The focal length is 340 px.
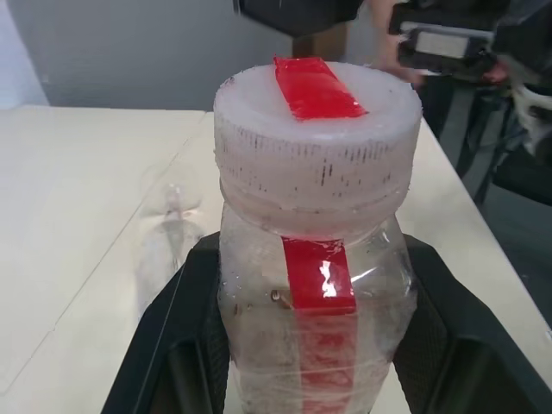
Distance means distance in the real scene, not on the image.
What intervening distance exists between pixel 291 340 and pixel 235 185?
30 millimetres

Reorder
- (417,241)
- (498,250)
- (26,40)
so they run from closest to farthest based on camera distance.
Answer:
(417,241) → (498,250) → (26,40)

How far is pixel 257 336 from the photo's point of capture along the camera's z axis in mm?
65

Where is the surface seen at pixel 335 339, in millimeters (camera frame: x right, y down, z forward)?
(11, 24, 63)

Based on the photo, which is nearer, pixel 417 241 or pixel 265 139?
pixel 265 139

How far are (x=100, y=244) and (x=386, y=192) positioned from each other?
0.346 m

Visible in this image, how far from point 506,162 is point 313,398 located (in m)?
1.126

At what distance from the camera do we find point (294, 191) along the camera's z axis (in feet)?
0.182

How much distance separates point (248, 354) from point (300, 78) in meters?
0.057

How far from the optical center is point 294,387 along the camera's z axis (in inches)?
2.85

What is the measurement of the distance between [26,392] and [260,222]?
26.7cm

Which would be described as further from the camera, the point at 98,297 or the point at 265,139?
the point at 98,297

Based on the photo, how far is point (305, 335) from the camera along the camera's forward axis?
0.062 m

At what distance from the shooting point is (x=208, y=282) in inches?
2.62

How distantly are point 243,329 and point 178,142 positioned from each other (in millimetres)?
485

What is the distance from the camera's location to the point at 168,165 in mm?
455

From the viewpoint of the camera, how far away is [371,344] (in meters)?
0.066

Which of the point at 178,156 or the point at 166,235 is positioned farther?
the point at 178,156

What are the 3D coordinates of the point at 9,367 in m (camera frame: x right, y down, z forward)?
(-0.192, 0.116, 0.242)

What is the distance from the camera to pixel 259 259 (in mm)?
63

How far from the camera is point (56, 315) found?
10.93 inches

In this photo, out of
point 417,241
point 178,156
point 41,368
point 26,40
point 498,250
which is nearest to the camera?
point 417,241

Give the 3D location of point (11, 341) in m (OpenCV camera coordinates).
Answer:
(-0.204, 0.103, 0.258)
